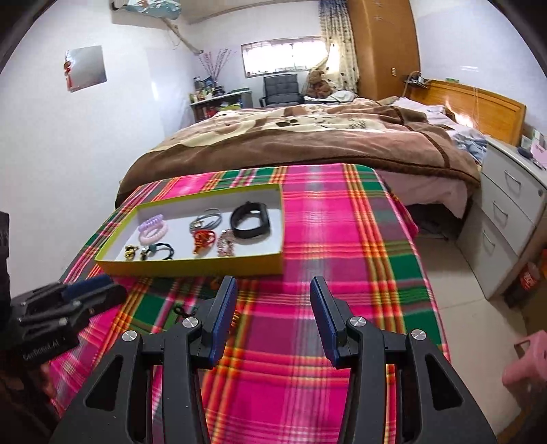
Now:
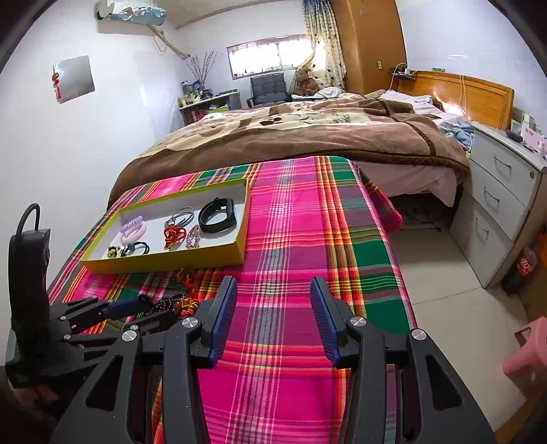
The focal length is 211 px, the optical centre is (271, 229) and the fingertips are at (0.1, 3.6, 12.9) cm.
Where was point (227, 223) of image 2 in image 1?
[262, 229]
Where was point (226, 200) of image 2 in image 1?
[259, 204]
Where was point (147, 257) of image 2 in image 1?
[177, 263]
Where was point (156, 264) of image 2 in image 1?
[185, 270]
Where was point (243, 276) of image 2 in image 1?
[284, 287]
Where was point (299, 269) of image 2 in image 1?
[342, 281]
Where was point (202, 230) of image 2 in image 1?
[235, 235]
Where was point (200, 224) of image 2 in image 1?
[232, 228]
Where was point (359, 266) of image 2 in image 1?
[396, 279]
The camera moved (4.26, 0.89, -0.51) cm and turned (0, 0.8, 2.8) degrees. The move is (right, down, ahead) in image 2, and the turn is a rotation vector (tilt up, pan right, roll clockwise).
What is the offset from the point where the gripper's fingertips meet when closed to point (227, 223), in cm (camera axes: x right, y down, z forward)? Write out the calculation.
Match in image 1: (262, 229)
Lens distortion: small
Corrected for the turn = (262, 229) rotated by (0, -0.8, -2.8) degrees = (259, 230)
Shift in x = 259 - 227 = 32 px
Pixels from centre = 259 - 271 = -12 px
Depth = (focal length * move right - pixels from centre * move ahead) / shift = (211 * 4.26 - (-12) * (-0.51)) / 32 = (898.86 - 6.12) / 32 = 892.74 / 32 = 27.9 cm
Right of the camera ~ -6.0 cm
Down from the camera ~ -0.8 cm
Offset = (right, down, depth) - fingertips = (-6.0, -0.8, 27.9) - (0.1, 3.6, 12.9) = (-6.1, -4.4, 15.0) cm
Would the fingertips close on that exact spot? no
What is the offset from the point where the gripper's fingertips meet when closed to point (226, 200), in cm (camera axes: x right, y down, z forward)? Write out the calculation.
Match in image 1: (259, 204)
Lens distortion: small
Corrected for the turn = (259, 204) rotated by (0, -0.8, -2.8) degrees = (255, 205)
Shift in x = 255 - 226 = 29 px
Pixels from centre = 255 - 271 = -16 px
Depth = (focal length * move right - pixels from centre * move ahead) / shift = (211 * 4.26 - (-16) * (-0.51)) / 29 = (898.86 - 8.16) / 29 = 890.7 / 29 = 30.7 cm
Right of the camera ~ -6.7 cm
Down from the camera ~ -4.3 cm
Offset = (right, down, depth) - fingertips = (-6.7, -4.3, 30.7) - (0.1, 3.6, 12.9) = (-6.8, -7.9, 17.8) cm
Would the fingertips close on that exact spot? no
